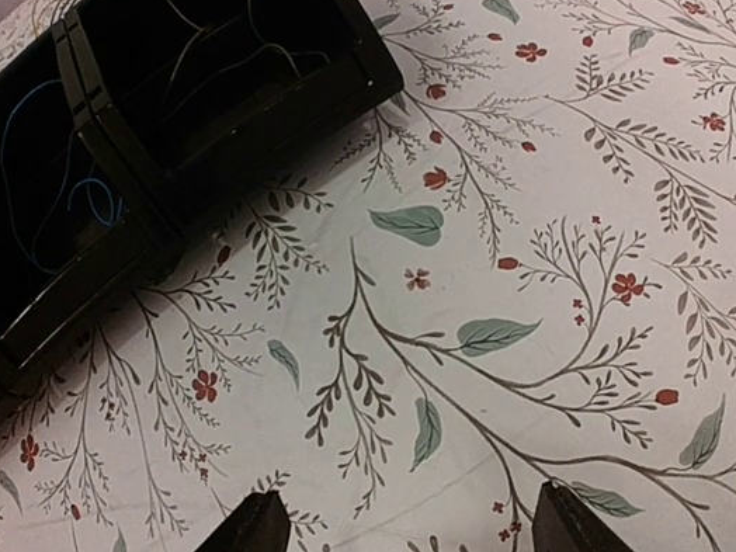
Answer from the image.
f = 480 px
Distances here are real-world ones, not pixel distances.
distance from the spot at pixel <445, 339> to the spot at pixel <305, 120> is roughly 10.8 cm
Along the camera's viewing axis, the spot at pixel <70, 252> is 24.4 cm out.
From the camera's viewpoint, the closer of the spot at pixel <94, 233> and the spot at pixel <644, 426> is the spot at pixel <644, 426>.
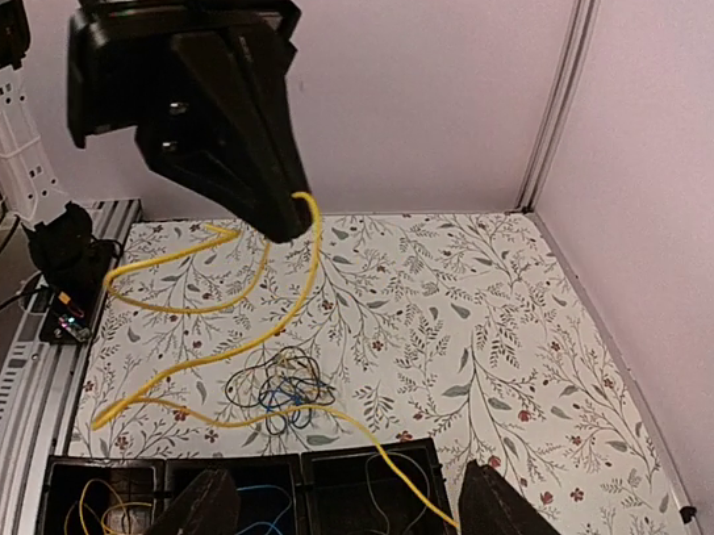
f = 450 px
distance from the spot at pixel <684, 42> to the spot at pixel <309, 487> is roughly 64.6 cm
Along the camera's viewing axis, the spot at pixel <388, 396> is 50.2 cm out.
From the camera's viewpoint, the closer of the spot at pixel <593, 480> and the spot at pixel <309, 487> is the spot at pixel <309, 487>.
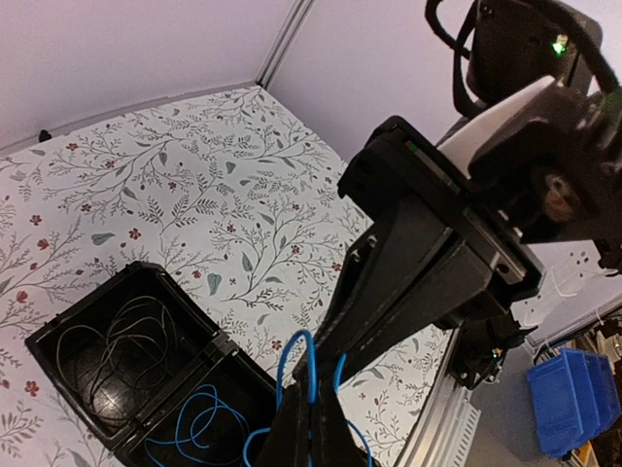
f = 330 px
distance from the spot at pixel <537, 163> to the spot at pixel <79, 150> is roughly 55.2 cm
Along the camera's viewing axis, the spot at pixel <63, 16> is 30.0 cm out.
From the camera's viewpoint, the closer of the spot at pixel <335, 173> and the spot at pixel <294, 198> is the spot at pixel <294, 198>.
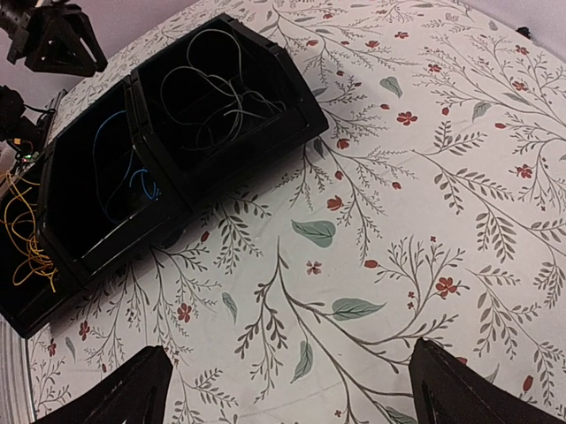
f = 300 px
distance from the spot at pixel <123, 296> to the spot at pixel <508, 314> is roughly 29.3 cm
Along the camera's viewing axis, the spot at pixel <225, 268> is 21.6 cm out.
From the camera's viewpoint, the closer of the spot at pixel <535, 128> and the spot at pixel <118, 379> is the spot at pixel <118, 379>.
